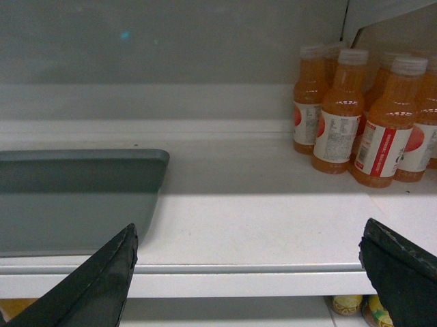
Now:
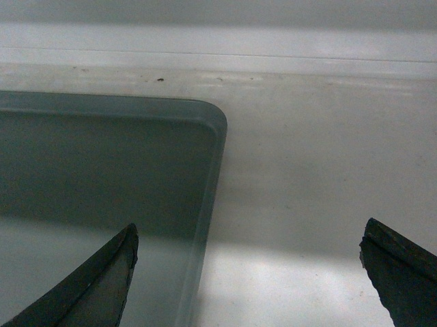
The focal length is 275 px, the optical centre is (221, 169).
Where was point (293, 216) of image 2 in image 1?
[198, 186]
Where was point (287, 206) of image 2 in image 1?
[195, 184]
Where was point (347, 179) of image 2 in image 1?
[222, 174]
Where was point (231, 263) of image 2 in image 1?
[172, 200]
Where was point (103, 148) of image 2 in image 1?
[110, 170]
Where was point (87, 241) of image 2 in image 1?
[110, 197]
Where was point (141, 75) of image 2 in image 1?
[125, 142]
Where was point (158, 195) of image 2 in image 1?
[140, 183]
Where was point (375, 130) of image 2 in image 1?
[238, 159]
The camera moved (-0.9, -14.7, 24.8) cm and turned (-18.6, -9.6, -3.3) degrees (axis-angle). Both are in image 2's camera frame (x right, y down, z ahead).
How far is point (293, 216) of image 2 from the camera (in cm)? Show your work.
Same point in image 1: (198, 186)
Lens distortion: small
Without the rotation = (198, 186) rotated by (18.6, 9.6, 3.3) degrees = (246, 95)
Disparity in y = 95 - 216 = -121 px
Pixels from centre = 95 - 169 = -74 px
Depth = (focal length * move down - pixels from centre * move ahead) / disparity = (275 * (-14.7) - (-74) * 24.8) / (-121) = (-4042.5 - (-1835.2)) / (-121) = -2207.3 / (-121) = 18.2 cm
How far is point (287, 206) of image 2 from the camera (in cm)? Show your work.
Same point in image 1: (195, 184)
Lens distortion: small
Without the rotation = (195, 184) rotated by (18.6, 9.6, 3.3) degrees = (243, 93)
Disparity in y = 93 - 206 = -113 px
Pixels from centre = 93 - 169 = -76 px
Depth = (focal length * move down - pixels from centre * move ahead) / disparity = (275 * (-14.7) - (-76) * 24.8) / (-113) = (-4042.5 - (-1884.8)) / (-113) = -2157.7 / (-113) = 19.1 cm
